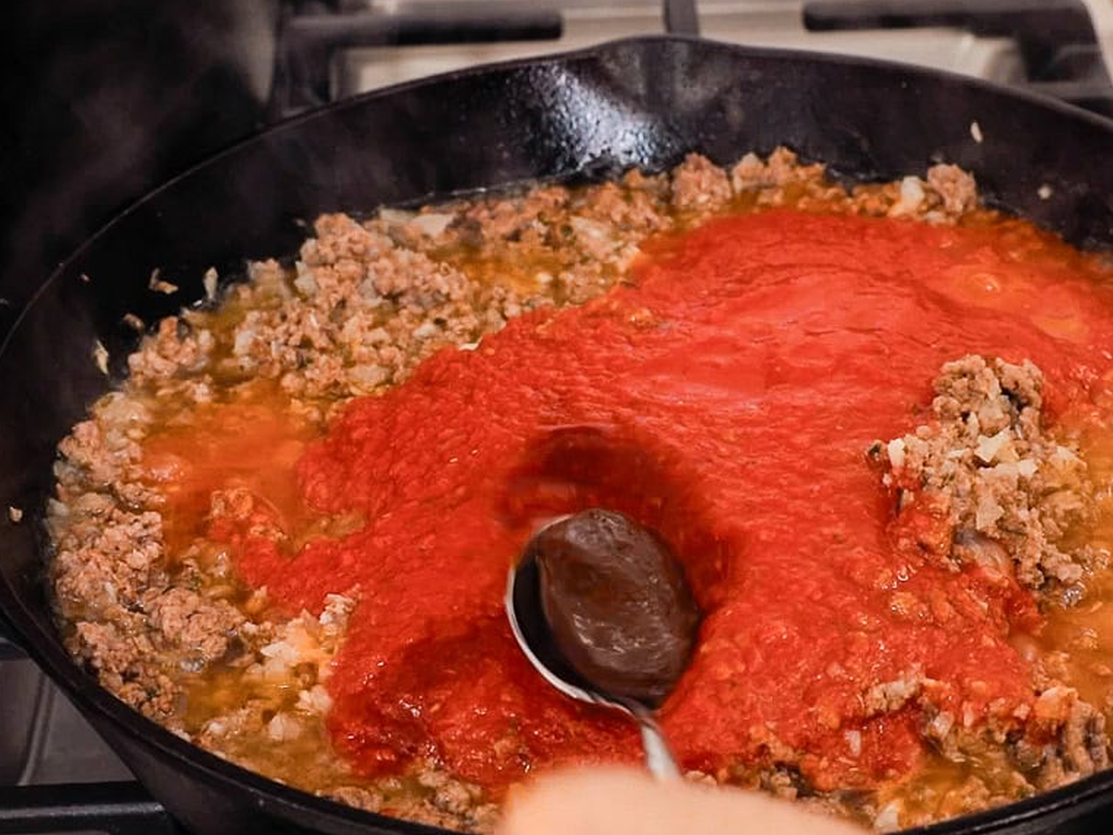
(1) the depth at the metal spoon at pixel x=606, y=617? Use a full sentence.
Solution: The metal spoon at pixel x=606, y=617 sits 48.5 cm from the camera.
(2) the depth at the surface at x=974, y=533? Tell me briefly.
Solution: The surface at x=974, y=533 sits 51.7 cm from the camera.
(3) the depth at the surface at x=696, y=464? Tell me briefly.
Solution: The surface at x=696, y=464 sits 53.5 cm from the camera.
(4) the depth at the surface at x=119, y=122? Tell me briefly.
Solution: The surface at x=119, y=122 sits 57.4 cm from the camera.
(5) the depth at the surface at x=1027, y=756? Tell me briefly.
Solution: The surface at x=1027, y=756 sits 48.7 cm from the camera.
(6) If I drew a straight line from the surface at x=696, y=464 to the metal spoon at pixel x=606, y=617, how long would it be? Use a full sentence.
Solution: The Euclidean distance from the surface at x=696, y=464 to the metal spoon at pixel x=606, y=617 measures 6.2 cm.
